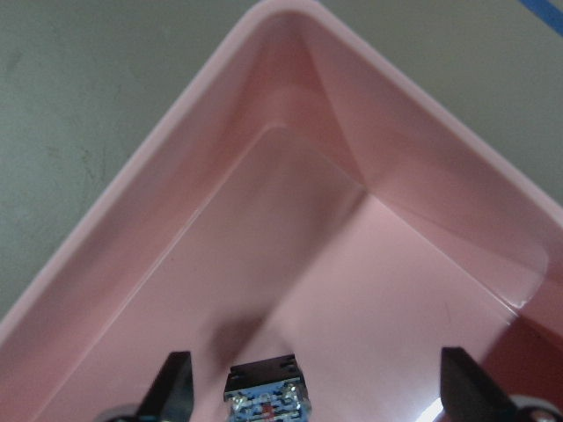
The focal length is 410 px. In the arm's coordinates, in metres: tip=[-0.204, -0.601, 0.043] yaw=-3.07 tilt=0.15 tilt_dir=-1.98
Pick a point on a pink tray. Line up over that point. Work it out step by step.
Pink tray: pixel (308, 210)
Going straight down, the gripper lands at: (302, 332)
Offset right in the image ≈ 0.004 m
Offset up in the image ≈ 0.060 m
Image right, in the arm's axes = (cos(yaw), sin(yaw)) = (cos(-3.07), sin(-3.07)) = (-0.997, -0.072)
Image up, in the arm's axes = (-sin(yaw), cos(yaw)) = (0.072, -0.997)
Move = offset right × image right + offset up × image up = 0.004 × (-0.997, -0.072) + 0.060 × (0.072, -0.997) = (0.000, -0.060) m
Target = tip + move = (-0.204, -0.601) + (0.000, -0.060) = (-0.204, -0.661) m
Distance to move = √(0.000² + (-0.060)²) = 0.060 m
Lined up before the move (within 0.02 m)? 0.060 ≥ 0.02, so no
